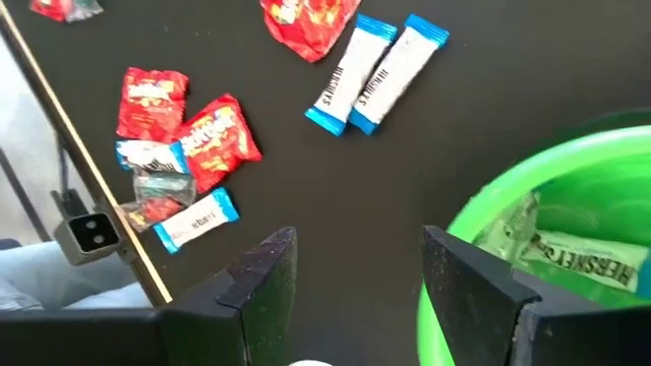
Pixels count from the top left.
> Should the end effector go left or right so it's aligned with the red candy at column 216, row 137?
It's left for the red candy at column 216, row 137.
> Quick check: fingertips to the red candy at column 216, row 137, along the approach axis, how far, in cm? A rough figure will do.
About 21 centimetres along the axis.
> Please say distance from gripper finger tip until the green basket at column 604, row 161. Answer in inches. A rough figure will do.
About 4 inches from the green basket at column 604, row 161.
